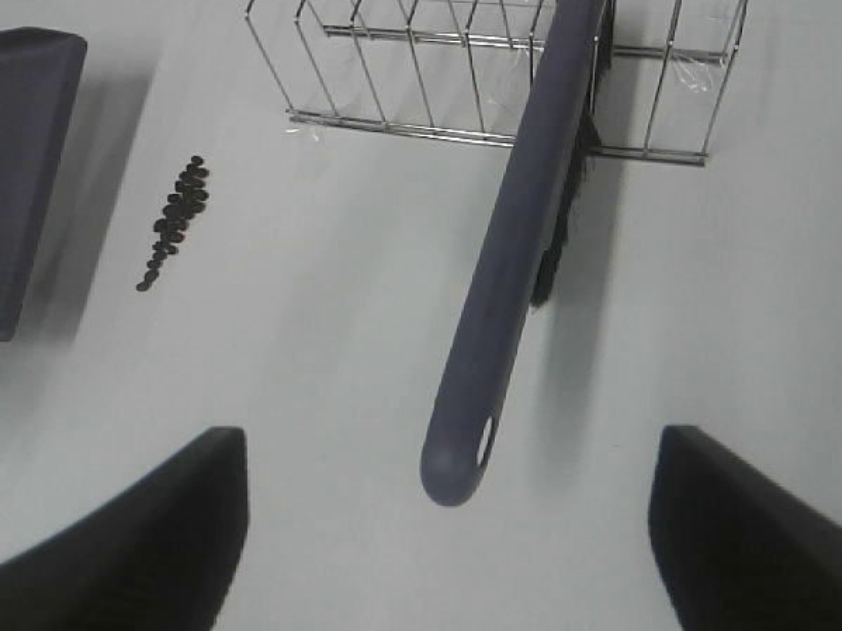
From the lens, the brush handle near x=506, y=276 is about 12.9 inches away.
Relative to the gripper, the brush handle near x=506, y=276 is on the right.
